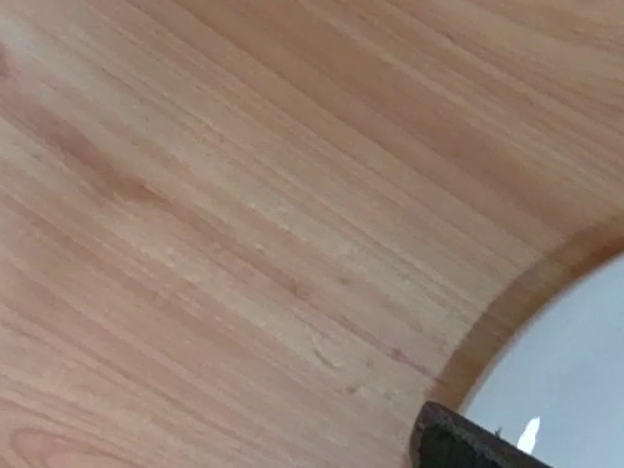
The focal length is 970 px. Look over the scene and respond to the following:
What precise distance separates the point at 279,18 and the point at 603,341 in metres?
0.136

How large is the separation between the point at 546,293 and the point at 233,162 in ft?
0.341

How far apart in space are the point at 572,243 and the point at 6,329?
6.78 inches

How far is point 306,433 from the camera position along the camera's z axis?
0.988 ft

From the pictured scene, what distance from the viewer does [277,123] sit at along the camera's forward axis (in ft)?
0.934

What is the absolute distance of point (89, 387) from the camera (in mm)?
285

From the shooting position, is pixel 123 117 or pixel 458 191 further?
pixel 458 191

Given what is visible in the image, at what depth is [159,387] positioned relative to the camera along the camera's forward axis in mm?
290

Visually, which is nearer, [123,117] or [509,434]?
[123,117]

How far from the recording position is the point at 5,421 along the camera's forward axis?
282 millimetres

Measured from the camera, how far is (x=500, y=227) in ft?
0.993

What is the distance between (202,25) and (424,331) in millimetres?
113

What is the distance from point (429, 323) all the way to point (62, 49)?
0.136 metres

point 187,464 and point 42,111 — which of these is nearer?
point 42,111

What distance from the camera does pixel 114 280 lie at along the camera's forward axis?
0.282 meters

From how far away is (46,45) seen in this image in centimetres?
26.8

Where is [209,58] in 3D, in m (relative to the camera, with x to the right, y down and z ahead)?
(-0.030, -0.050, 0.278)

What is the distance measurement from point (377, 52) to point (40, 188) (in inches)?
4.11

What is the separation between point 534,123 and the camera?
0.300 m

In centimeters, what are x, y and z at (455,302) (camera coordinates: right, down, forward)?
(4.2, 2.1, 30.4)

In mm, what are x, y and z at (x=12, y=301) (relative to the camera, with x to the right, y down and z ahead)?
(-89, 20, 277)
